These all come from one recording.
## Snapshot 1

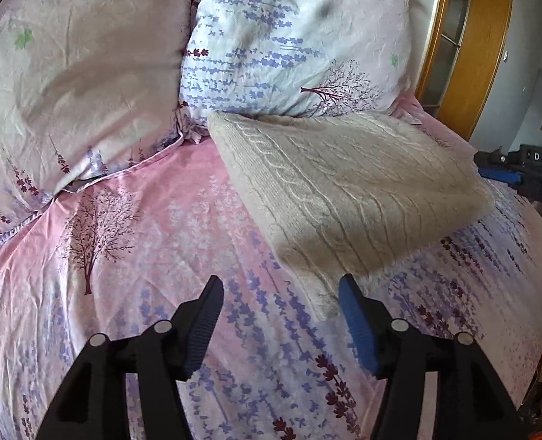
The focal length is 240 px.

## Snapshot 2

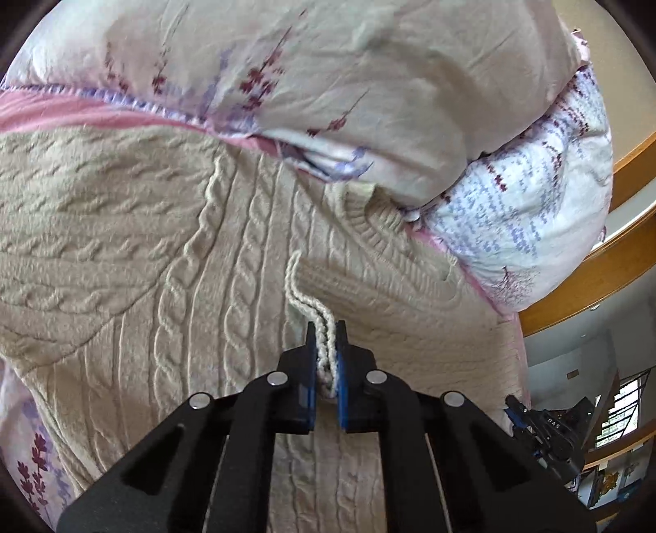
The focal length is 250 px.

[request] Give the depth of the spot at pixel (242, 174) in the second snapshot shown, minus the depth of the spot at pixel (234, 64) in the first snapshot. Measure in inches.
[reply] -3.2 inches
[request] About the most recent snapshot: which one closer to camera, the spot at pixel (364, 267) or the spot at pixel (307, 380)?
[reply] the spot at pixel (307, 380)
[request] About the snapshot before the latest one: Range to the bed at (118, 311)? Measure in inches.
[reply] 5.5 inches
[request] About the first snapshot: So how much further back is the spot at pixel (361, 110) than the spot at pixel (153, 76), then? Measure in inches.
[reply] 4.3 inches
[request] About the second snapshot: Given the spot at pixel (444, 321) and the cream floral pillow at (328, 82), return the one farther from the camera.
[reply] the spot at pixel (444, 321)
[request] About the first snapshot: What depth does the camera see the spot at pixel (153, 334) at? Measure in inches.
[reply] 2.6 inches
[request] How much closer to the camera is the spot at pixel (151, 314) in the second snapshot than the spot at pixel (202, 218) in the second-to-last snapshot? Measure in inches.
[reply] 4.7 inches
